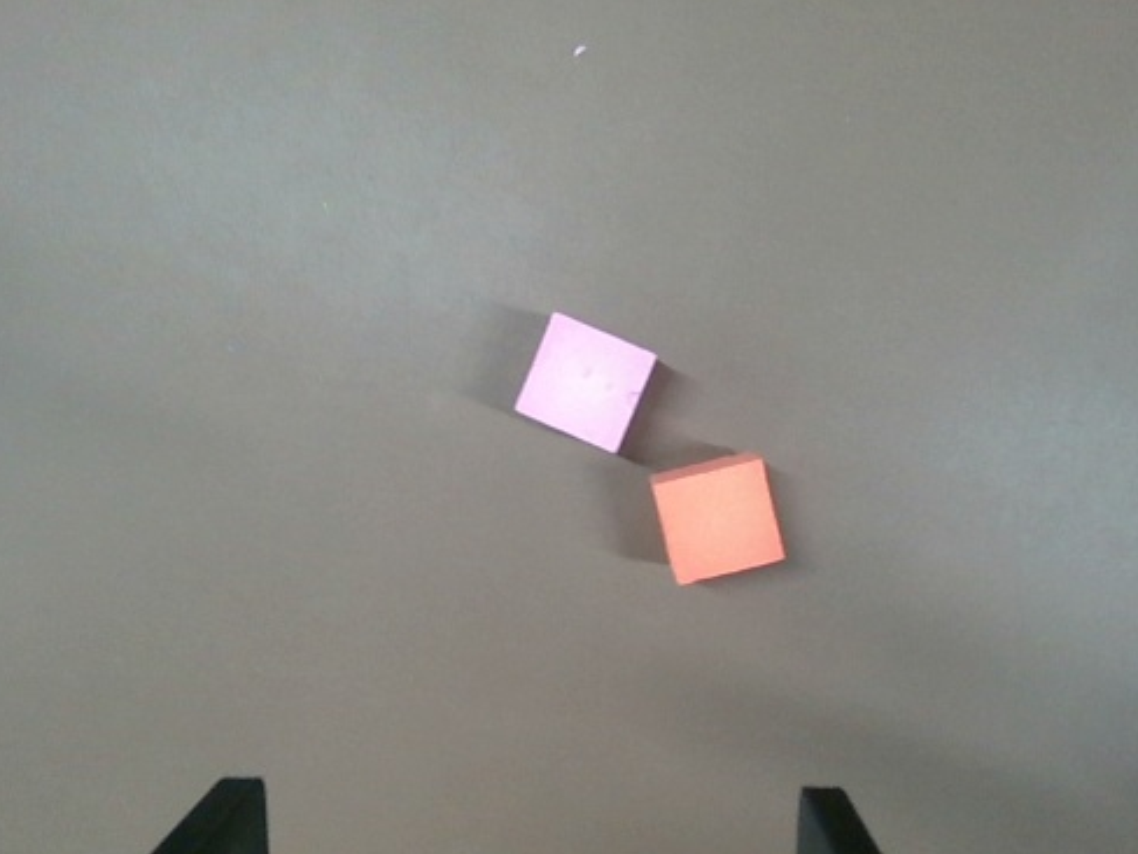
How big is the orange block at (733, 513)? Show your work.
Real span: about 6.3 cm
Opposite edges: (664, 530), (773, 504)
Span in pixels = sqrt((773 - 664)^2 + (530 - 504)^2) = 112 px
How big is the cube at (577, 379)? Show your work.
Real span: about 6.1 cm
Opposite edges: (534, 361), (635, 404)
Span in pixels = sqrt((635 - 534)^2 + (404 - 361)^2) = 110 px
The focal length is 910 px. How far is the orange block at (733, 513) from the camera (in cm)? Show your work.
Distance from the camera = focal length * real span / span in pixels = 910 * 6.3 / 112 = 51.2 cm
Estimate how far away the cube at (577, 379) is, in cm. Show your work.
Distance from the camera = focal length * real span / span in pixels = 910 * 6.1 / 110 = 50.5 cm
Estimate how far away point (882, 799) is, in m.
0.59
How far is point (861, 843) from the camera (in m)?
0.13
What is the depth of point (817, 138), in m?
0.54
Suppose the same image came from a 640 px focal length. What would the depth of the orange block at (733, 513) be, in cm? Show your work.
Distance from the camera = focal length * real span / span in pixels = 640 * 6.3 / 112 = 36.0 cm
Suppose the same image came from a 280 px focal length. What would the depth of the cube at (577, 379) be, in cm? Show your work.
Distance from the camera = focal length * real span / span in pixels = 280 * 6.1 / 110 = 15.5 cm
